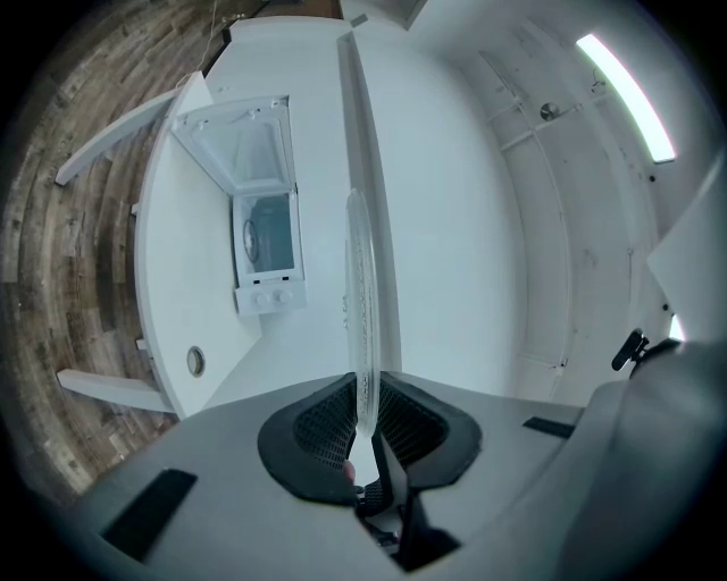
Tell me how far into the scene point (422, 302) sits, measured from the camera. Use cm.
Looks like 98.5 cm.

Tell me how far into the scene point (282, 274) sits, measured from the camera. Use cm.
Looks like 57.2 cm.

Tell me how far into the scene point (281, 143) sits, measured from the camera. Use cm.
Looks like 31.9 cm.

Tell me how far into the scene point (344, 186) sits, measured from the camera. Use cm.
Looks like 98.4 cm.

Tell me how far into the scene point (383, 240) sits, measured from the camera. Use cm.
Looks like 100.9 cm.

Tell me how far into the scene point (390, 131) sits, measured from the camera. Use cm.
Looks like 90.2 cm.

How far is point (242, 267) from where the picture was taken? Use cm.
It's about 53.3 cm away.

